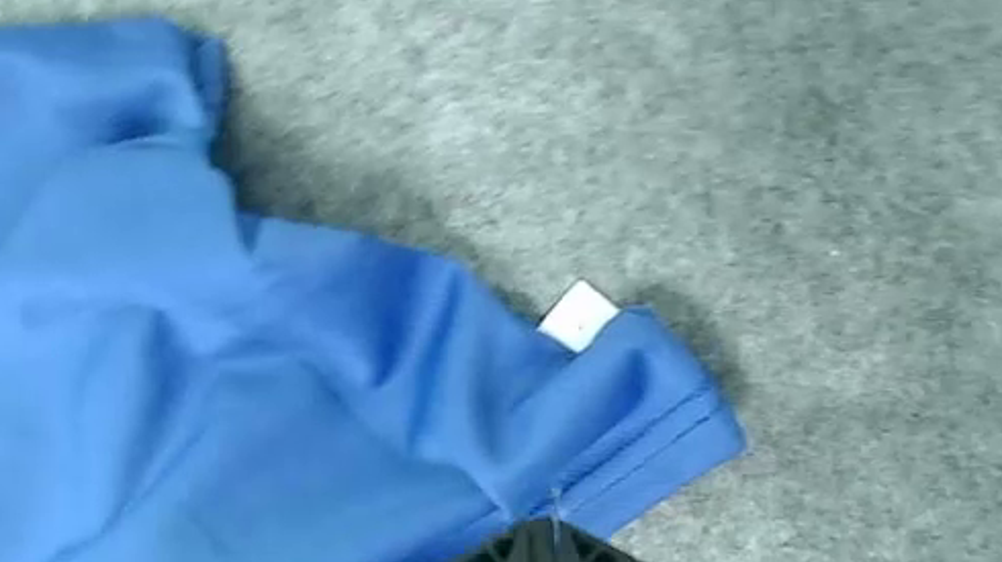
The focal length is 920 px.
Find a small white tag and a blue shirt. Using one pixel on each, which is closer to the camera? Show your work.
Small white tag: pixel (575, 315), depth ≈ 23.1 cm
Blue shirt: pixel (225, 475), depth ≈ 20.7 cm
Comparison: 20.7 < 23.1
Closer: blue shirt
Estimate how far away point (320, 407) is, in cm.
21.8
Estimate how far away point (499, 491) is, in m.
0.209
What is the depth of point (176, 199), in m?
0.203
